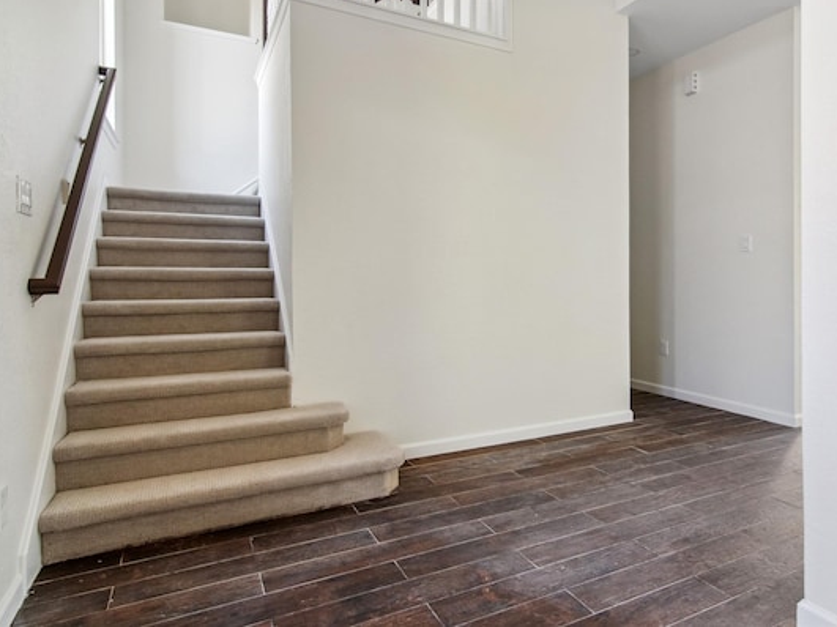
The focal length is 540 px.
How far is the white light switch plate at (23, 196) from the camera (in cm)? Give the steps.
Opposite edges: (23, 178), (24, 215)
Physical span ≈ 13.0 cm
Span in the image = √((24 - 23)² + (215 - 178)²) = 37 px
Depth = focal length · physical span / span in the image = 540 · 13.0 / 37 = 189.7 cm
